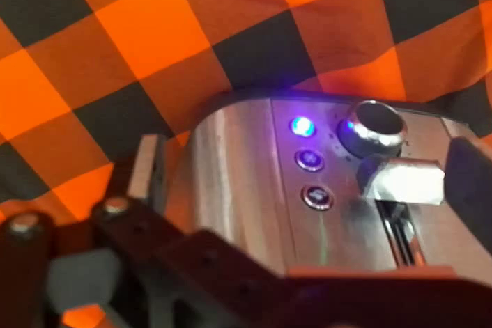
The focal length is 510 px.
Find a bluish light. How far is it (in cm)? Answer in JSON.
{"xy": [300, 126], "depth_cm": 21.3}
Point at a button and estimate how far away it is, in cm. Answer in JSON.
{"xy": [309, 159], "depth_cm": 20.1}
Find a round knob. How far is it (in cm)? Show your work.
Pixel: (371, 129)
Opposite edges: (343, 121), (403, 140)
Size in the image = sqrt((403 - 343)^2 + (140 - 121)^2) = 63 px
True size ≈ 2.4 cm
Distance from the camera = focal length * true size / size in the image = 510 * 2.4 / 63 = 19.4 cm
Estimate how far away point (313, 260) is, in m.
0.169
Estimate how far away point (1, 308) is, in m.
0.086
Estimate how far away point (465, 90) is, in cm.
24.9
